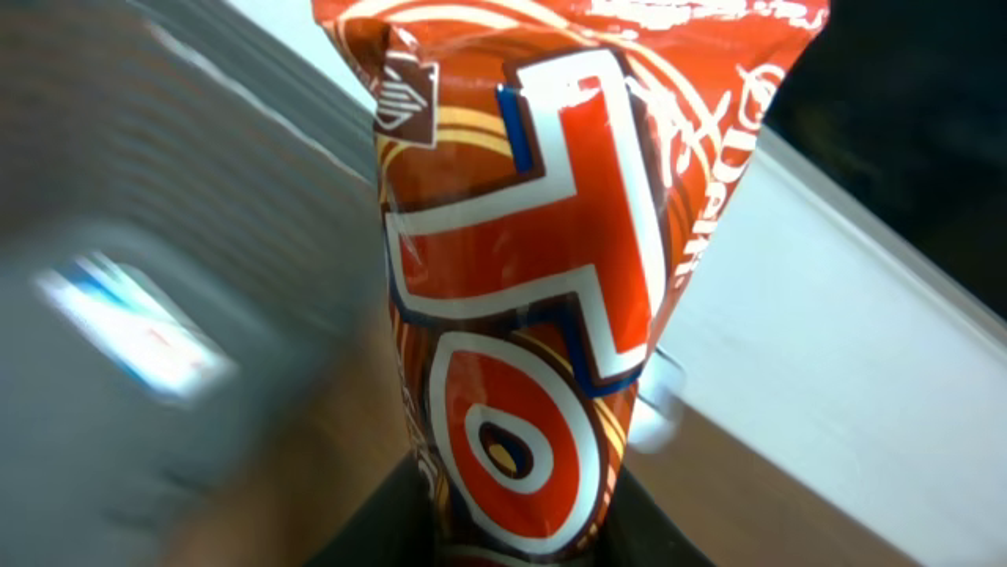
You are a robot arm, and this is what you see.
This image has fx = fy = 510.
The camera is 0.468 m above the table.
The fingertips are 0.390 m off the table.
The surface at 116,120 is 0.109 m above the table.
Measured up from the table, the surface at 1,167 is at 0.049 m.
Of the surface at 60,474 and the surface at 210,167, the surface at 60,474 is lower.
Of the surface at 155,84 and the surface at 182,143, the surface at 182,143 is lower.
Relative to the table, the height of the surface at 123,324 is 0.000 m.
